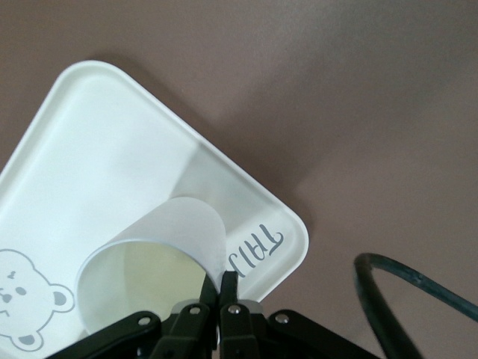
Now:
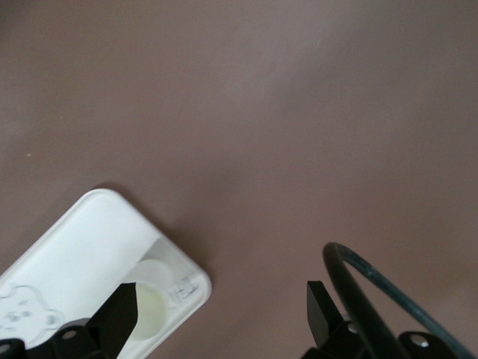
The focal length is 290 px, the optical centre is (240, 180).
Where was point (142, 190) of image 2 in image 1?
[168, 63]
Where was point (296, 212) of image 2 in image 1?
out of view
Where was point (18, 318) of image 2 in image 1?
[10, 296]
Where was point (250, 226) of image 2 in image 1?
[383, 118]
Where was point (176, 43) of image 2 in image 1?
out of view
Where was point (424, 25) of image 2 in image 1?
out of view
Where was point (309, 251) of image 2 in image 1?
out of view
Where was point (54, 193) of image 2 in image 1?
[15, 86]
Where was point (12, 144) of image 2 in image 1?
out of view
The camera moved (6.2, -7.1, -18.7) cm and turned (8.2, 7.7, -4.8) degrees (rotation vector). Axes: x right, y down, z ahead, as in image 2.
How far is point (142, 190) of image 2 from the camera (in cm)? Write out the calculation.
In image 1: (168, 63)
Lens distortion: small
Without the rotation = (168, 63) rotated by (-8.2, -7.7, 4.8) degrees = (138, 98)
Disparity in y = 98 - 190 = -92 px
Pixels from centre = 98 - 180 = -82 px
Depth = (focal length × move down - pixels from centre × move ahead) / disparity = (290 × (-7.1) - (-82) × (-18.7)) / (-92) = (-2059 - 1533.4) / (-92) = -3592.4 / (-92) = 39.0 cm
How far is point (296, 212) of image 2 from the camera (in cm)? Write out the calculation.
In image 1: out of view, so can't triangulate
Depth by eye ≈ 41.1 cm
